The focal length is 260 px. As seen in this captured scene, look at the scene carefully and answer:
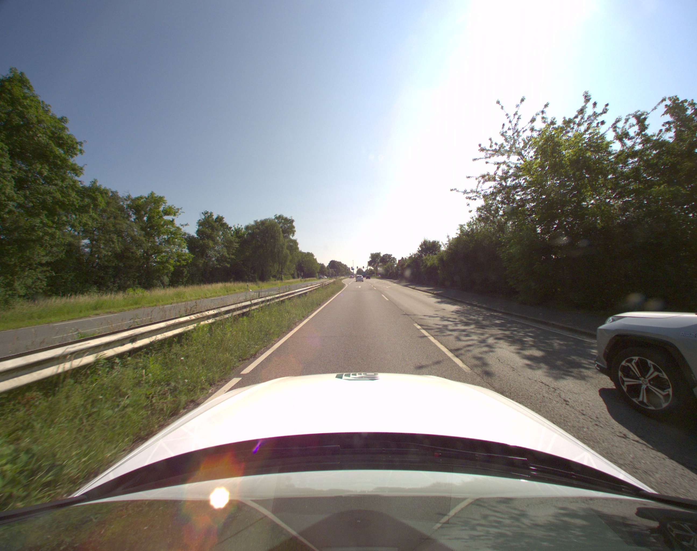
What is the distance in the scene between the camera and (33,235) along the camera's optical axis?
14098mm

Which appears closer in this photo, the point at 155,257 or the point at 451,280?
the point at 451,280

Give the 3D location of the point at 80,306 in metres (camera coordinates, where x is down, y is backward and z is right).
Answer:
(1.86, -15.35, -16.06)

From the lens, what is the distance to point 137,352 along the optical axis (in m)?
4.14

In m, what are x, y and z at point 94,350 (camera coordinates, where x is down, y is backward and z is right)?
(0.99, -3.41, -3.38)

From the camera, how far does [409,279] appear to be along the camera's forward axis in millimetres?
49388

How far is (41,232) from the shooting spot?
13.0 metres

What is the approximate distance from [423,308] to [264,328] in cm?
789

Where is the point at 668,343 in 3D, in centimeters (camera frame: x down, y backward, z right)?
(69, -260, 314)

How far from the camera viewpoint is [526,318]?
9231 millimetres

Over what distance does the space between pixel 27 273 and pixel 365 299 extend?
17.8 metres

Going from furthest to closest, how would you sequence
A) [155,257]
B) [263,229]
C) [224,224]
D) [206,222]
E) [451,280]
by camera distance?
[263,229], [224,224], [206,222], [155,257], [451,280]

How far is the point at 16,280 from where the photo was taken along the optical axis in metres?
14.8

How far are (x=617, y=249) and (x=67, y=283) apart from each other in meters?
37.4

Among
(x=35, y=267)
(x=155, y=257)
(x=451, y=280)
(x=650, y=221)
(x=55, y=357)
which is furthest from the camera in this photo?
(x=155, y=257)

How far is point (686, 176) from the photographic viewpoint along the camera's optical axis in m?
8.43

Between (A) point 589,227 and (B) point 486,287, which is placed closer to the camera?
(A) point 589,227

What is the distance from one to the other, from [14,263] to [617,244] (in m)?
24.8

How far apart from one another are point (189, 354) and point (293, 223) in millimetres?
69993

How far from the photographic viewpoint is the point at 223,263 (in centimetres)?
4708

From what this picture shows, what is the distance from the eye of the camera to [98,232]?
81.5 ft

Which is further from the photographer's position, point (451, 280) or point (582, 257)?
point (451, 280)

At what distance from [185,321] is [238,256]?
4933cm
